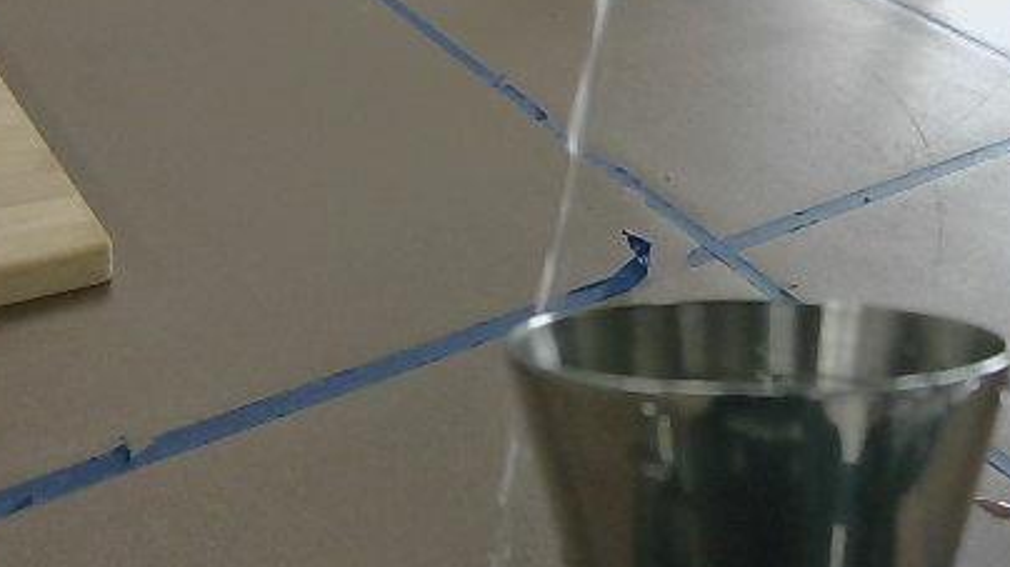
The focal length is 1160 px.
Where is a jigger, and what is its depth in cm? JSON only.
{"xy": [761, 465], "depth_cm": 17.8}
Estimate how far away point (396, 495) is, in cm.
36.4
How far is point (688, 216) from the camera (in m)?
0.557
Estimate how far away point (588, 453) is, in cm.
18.5
